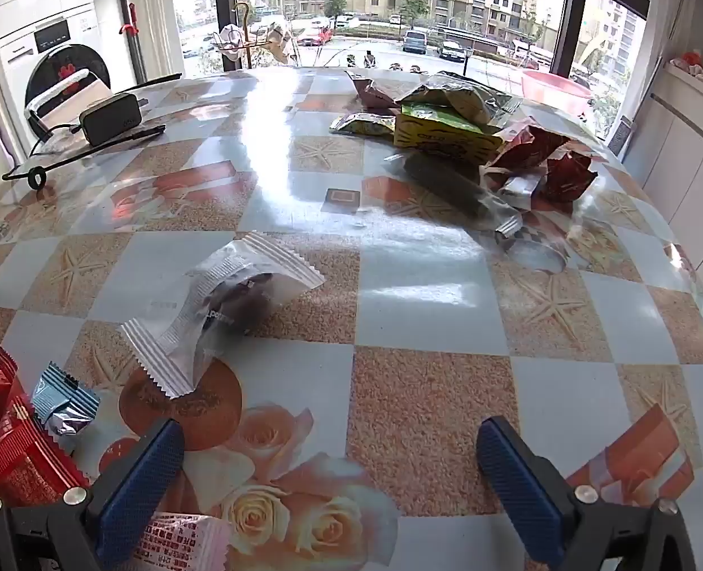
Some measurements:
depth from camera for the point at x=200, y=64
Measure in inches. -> Somewhere near 59.6 inches.
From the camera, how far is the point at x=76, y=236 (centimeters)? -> About 17.7 centimeters from the camera.
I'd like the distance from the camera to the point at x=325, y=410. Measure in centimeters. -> It's roughly 11.3 centimeters from the lens.
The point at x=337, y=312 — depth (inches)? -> Looks like 5.5 inches.
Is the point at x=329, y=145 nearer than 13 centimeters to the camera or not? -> No
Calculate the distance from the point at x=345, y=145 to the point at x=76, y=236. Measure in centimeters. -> Close to 20.1 centimeters.
